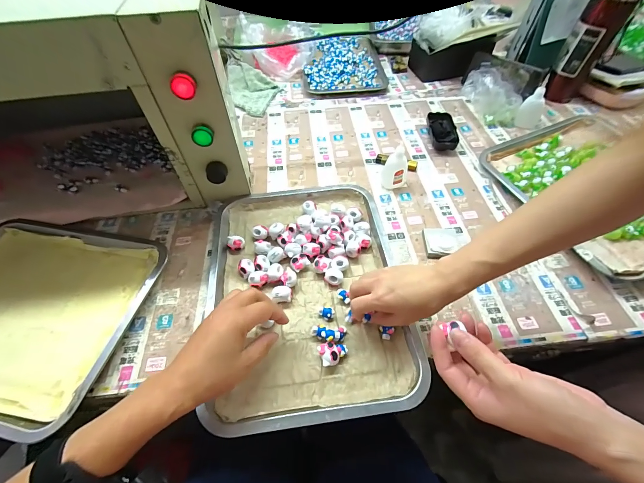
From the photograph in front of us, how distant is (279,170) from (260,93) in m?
0.266

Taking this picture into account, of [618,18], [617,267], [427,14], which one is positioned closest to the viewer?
[617,267]

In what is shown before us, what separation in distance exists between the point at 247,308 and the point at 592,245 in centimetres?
50.4

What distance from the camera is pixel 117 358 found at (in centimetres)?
37.3

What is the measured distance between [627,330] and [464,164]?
1.139 feet

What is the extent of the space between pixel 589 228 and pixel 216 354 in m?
0.361

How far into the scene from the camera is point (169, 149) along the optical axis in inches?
16.71

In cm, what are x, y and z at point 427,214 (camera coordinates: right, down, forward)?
(17.9, -4.7, 50.4)

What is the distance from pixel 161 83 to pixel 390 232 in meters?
0.373

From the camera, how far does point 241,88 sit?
72.6cm

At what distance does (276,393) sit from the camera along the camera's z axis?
342mm

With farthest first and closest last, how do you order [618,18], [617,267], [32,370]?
1. [618,18]
2. [617,267]
3. [32,370]

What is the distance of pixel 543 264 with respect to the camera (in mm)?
439

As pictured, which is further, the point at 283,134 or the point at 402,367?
the point at 283,134

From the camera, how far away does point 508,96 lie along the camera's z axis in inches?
24.22

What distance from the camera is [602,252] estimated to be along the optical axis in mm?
435

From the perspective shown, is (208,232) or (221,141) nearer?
(221,141)

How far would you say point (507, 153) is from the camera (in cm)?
57.1

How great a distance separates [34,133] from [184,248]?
45.4cm

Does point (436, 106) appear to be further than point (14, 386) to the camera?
Yes

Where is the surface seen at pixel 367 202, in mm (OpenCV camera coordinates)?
(76, -65, 499)

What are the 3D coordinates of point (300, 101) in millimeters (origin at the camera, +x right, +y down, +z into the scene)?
(-52, -335, 711)

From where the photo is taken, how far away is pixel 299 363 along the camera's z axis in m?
0.363
